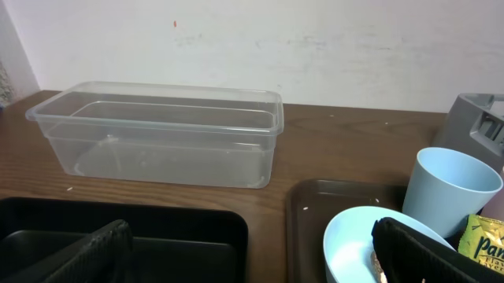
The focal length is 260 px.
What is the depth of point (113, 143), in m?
0.32
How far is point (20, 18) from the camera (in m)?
0.55
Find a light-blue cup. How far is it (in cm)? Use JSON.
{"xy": [452, 189], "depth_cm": 24.5}
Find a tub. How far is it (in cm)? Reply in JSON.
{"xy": [164, 129], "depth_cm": 30.4}
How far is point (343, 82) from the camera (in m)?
0.59
